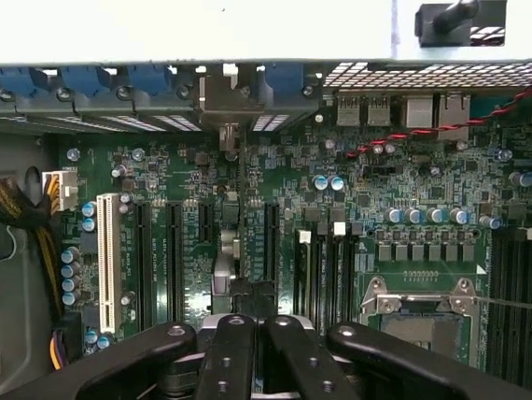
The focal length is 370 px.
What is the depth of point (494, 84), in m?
0.185
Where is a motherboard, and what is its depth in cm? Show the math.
Location: (301, 224)
Edge pixels: (61, 222), (495, 239)
Size in the image = √((495 - 61)² + (239 - 222)²) = 434 px
True size ≈ 27.6 cm
Distance from the camera = focal length · true size / size in the image = 370 · 27.6 / 434 = 23.5 cm
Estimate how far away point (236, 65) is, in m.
0.118
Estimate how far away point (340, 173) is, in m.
0.229
